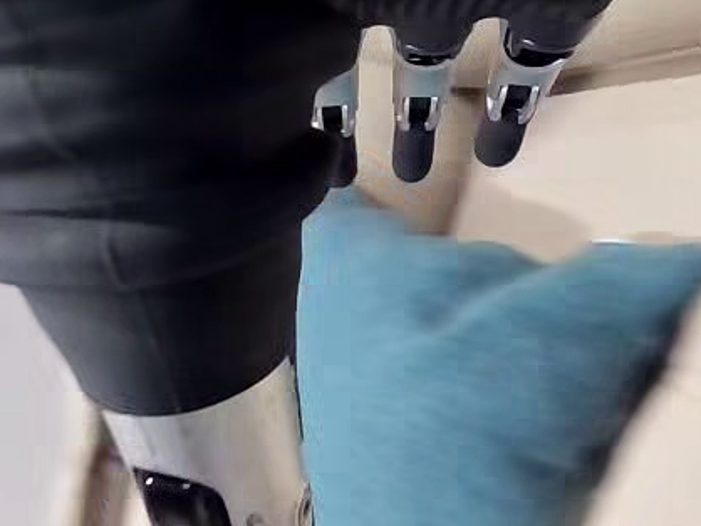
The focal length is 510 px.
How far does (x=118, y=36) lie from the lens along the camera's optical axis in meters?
0.043

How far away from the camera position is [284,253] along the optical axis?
0.223 feet

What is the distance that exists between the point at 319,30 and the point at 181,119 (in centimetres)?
1.8

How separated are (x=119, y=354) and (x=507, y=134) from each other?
148 mm

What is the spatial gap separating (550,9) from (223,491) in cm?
8.9

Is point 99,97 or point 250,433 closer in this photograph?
point 99,97

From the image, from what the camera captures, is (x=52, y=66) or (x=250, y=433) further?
(x=250, y=433)

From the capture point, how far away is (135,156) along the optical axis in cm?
5.1

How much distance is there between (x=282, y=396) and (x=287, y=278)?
21mm

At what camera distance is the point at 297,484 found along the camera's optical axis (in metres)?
0.092

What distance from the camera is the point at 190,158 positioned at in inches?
2.06

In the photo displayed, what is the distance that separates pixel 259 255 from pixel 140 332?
0.018m

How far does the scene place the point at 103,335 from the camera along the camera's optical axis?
0.064 meters

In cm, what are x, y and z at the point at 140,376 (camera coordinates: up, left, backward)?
(-1.5, 2.8, -6.7)

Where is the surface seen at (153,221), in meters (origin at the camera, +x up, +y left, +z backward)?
(0.005, 0.022, -0.057)

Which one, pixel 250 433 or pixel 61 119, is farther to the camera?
pixel 250 433

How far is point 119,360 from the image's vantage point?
6.5 centimetres

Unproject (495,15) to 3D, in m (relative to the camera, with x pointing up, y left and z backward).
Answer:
(0.037, -0.022, -0.077)

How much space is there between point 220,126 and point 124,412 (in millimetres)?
45

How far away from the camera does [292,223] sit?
0.213 ft

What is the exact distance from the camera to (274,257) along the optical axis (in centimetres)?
6.6
